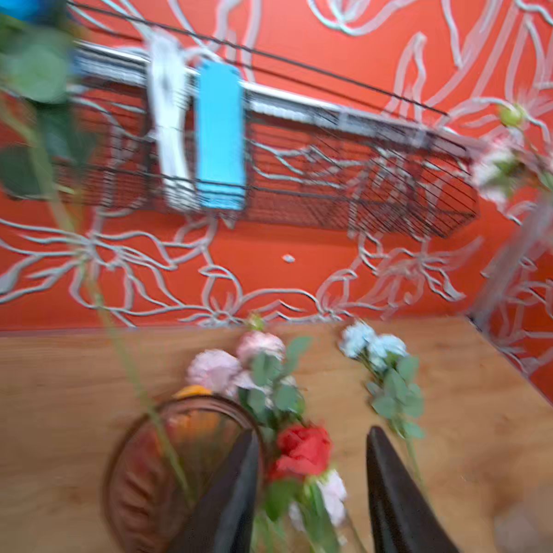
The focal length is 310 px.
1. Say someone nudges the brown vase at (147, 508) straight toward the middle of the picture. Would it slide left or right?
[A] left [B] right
[B] right
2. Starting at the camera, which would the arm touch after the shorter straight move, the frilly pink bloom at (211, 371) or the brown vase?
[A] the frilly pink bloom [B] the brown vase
[B] the brown vase
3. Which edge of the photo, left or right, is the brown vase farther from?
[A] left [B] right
[B] right
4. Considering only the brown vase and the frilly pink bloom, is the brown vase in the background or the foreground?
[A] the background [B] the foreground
[B] the foreground
